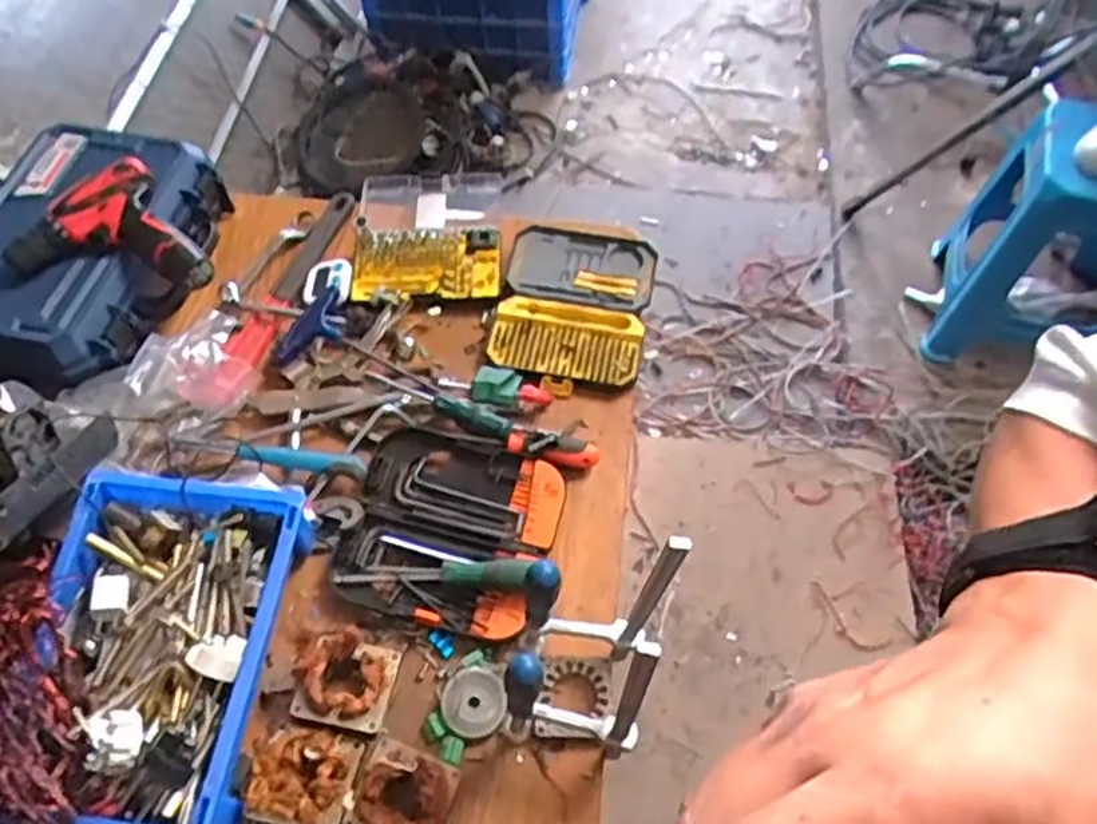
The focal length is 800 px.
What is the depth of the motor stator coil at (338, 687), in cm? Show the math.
Opposite edges: (292, 666), (392, 689)
Physical size ~ 9.7 cm
Apparent size = sqrt((392 - 292)**2 + (689 - 666)**2) = 103 px
Distance = focal length * physical size / apparent size = 800 * 9.7 / 103 = 75.3 cm
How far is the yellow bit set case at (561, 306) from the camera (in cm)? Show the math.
Opposite edges: (494, 310), (645, 337)
Physical size ~ 19.2 cm
Apparent size = sqrt((645 - 494)**2 + (337 - 310)**2) = 153 px
Distance = focal length * physical size / apparent size = 800 * 19.2 / 153 = 100.4 cm
